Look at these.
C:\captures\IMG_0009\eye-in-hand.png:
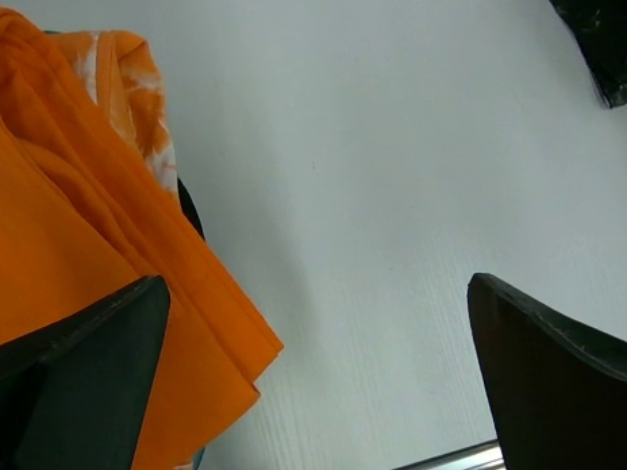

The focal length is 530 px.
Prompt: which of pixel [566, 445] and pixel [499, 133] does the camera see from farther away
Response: Pixel [499, 133]

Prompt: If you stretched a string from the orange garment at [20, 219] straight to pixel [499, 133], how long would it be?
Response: 0.429 metres

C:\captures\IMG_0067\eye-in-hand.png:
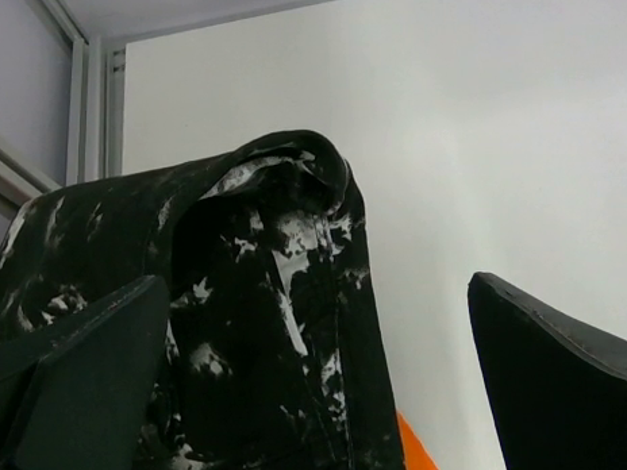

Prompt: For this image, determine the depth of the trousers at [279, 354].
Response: 0.329 metres

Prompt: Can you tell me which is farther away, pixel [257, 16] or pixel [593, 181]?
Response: Pixel [257, 16]

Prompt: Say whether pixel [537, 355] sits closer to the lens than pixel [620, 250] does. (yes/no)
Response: Yes

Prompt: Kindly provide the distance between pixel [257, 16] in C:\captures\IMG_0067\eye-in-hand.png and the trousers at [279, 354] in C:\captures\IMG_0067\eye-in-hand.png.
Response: 0.522 metres

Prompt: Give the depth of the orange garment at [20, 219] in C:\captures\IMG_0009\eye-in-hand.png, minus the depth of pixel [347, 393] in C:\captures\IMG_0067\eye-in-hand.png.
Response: -0.060 metres

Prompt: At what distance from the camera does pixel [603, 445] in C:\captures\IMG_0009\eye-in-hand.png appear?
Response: 0.078 metres

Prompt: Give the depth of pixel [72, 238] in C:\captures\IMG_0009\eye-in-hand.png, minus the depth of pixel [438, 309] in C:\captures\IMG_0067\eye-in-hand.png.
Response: -0.230 metres

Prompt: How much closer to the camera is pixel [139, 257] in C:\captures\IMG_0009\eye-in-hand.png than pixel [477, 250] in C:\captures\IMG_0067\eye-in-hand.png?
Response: 0.213 metres

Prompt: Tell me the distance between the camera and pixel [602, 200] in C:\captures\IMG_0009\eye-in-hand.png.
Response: 0.524 metres

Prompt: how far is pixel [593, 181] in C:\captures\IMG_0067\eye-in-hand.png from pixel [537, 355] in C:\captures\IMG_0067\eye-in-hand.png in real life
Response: 0.506 metres

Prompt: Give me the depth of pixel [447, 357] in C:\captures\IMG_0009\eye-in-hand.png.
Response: 0.475 metres

